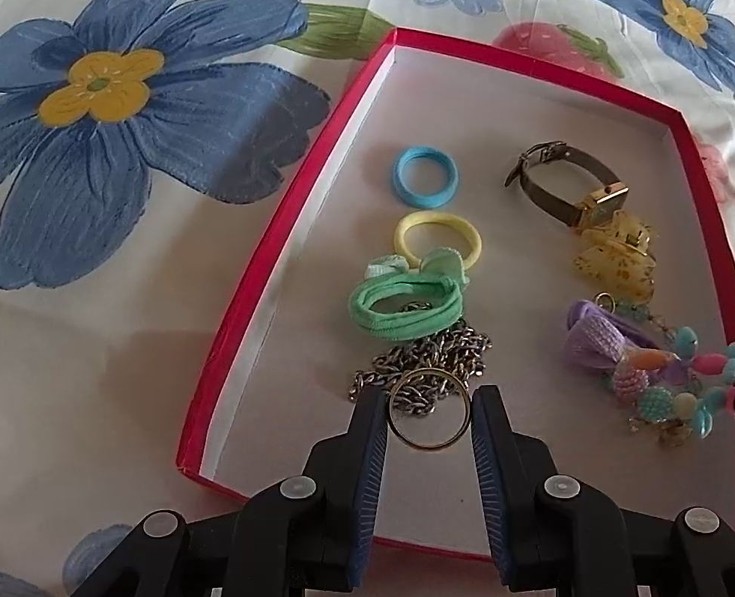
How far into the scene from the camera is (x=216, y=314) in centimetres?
17.6

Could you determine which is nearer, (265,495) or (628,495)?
(265,495)

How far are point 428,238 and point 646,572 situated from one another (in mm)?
170

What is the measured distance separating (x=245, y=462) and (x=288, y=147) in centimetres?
15.4

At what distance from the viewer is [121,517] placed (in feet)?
0.407

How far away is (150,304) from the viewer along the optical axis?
17.1 cm

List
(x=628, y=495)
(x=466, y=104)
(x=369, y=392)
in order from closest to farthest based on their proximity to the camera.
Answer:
(x=369, y=392)
(x=628, y=495)
(x=466, y=104)

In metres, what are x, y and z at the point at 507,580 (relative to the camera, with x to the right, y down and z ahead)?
(0.022, 0.048, 0.065)

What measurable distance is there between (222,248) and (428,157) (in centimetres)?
11.8

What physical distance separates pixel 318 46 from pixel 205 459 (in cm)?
25.4

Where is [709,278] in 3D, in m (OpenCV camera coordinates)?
(0.179, -0.010, 0.195)

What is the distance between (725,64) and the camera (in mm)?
383

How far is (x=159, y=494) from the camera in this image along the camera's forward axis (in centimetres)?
13.3

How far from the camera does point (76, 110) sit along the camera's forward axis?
21.5 centimetres

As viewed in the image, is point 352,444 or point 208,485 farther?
point 208,485

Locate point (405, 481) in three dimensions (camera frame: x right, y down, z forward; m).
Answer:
(0.012, 0.065, 0.155)

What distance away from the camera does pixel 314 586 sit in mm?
71

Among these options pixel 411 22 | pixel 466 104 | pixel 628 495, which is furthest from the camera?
pixel 411 22

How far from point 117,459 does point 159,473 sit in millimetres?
16

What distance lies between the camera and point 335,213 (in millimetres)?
213

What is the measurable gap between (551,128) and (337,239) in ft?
0.523

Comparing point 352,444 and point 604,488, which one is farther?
point 604,488

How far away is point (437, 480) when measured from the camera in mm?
155
